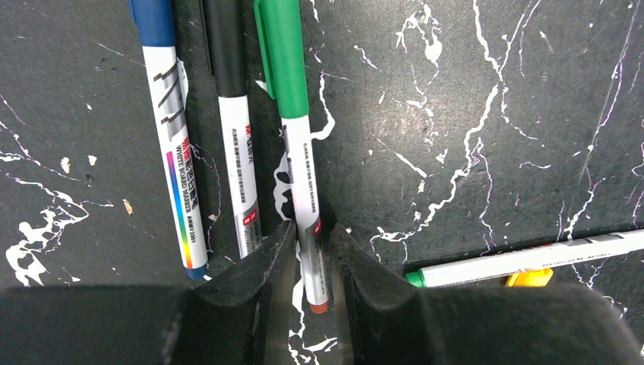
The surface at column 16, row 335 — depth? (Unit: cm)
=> 3.1 cm
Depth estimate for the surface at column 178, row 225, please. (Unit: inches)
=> 5.4 in
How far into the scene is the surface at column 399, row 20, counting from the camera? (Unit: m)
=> 0.110 m
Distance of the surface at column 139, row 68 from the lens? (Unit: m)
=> 0.116 m
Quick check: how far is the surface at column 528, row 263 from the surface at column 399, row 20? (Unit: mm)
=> 122 mm
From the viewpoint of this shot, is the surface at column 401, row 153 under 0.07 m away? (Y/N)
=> N
